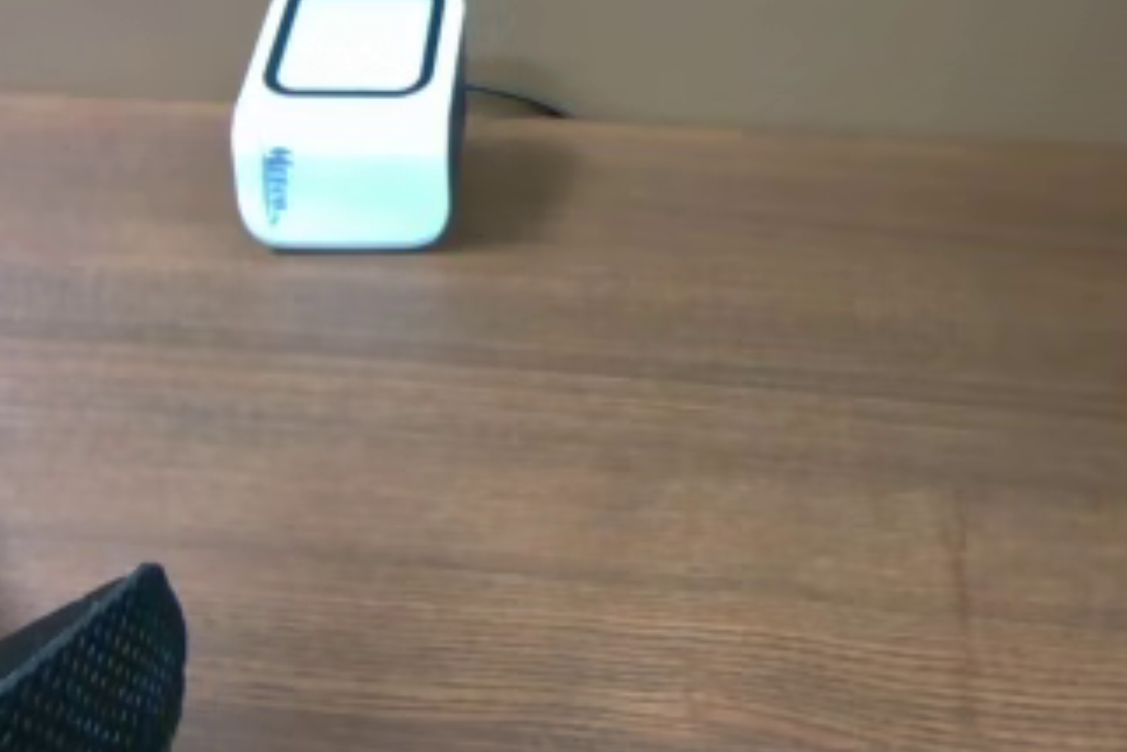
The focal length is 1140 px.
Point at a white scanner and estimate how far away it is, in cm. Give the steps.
Position in the image: (348, 103)
Edges: (236, 107), (460, 114)
Span in the image = √((460 - 236)² + (114 - 107)²) = 224 px
Real span ≈ 9.3 cm
Depth = focal length · real span / span in the image = 1140 · 9.3 / 224 = 47.3 cm
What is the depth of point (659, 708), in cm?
29.4
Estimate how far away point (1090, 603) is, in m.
0.333
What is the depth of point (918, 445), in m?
0.394
